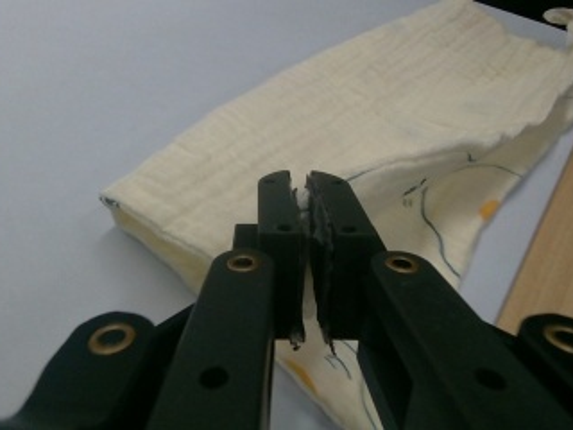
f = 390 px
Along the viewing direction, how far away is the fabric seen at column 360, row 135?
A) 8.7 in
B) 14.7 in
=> A) 8.7 in
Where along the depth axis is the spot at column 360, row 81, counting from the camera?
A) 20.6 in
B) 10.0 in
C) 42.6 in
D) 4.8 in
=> B) 10.0 in
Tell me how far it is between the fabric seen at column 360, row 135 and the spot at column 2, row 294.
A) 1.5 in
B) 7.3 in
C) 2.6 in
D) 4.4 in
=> B) 7.3 in
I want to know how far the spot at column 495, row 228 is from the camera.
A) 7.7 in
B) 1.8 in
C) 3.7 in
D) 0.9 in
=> A) 7.7 in
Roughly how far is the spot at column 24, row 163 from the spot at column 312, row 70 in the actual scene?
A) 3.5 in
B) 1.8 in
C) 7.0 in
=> C) 7.0 in
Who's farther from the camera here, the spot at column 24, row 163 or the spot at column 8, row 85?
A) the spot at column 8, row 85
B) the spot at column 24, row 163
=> A) the spot at column 8, row 85
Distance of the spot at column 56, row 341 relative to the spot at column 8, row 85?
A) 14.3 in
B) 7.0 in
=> B) 7.0 in
